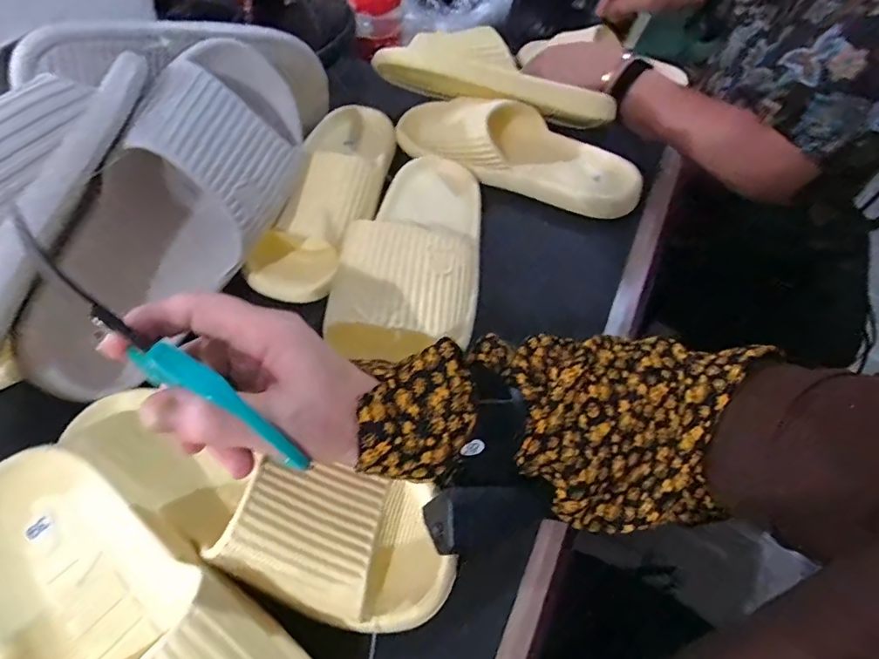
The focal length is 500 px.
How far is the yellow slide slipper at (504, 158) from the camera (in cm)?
48.7
